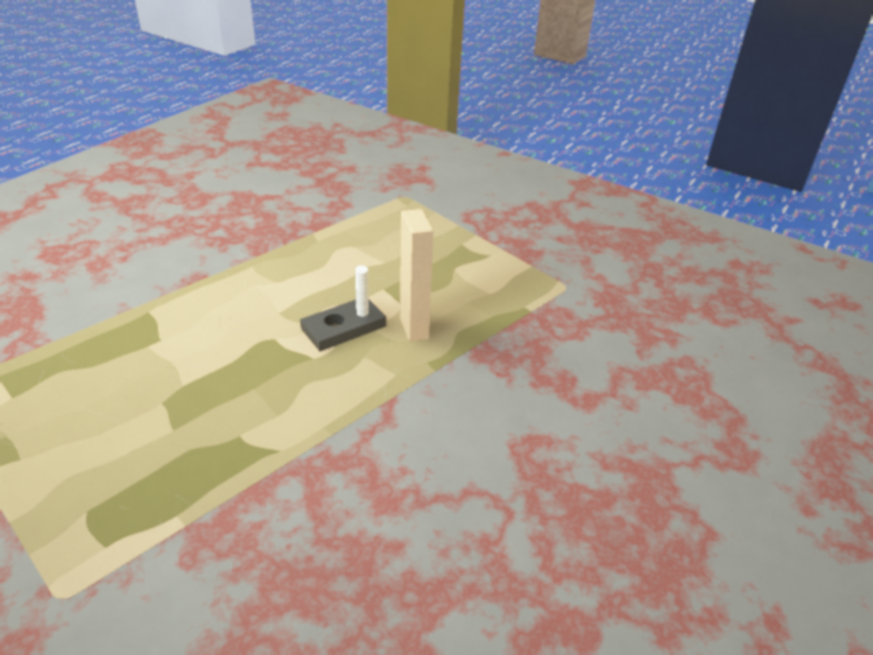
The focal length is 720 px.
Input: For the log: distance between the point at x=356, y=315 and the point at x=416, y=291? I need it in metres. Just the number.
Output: 0.084
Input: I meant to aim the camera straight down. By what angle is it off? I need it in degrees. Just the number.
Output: 51
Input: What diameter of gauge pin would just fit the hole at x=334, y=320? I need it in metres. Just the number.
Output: 0.022
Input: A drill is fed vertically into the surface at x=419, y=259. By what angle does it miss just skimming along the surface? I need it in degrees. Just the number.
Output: 0
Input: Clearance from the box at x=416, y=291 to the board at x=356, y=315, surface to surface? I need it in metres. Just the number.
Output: 0.017
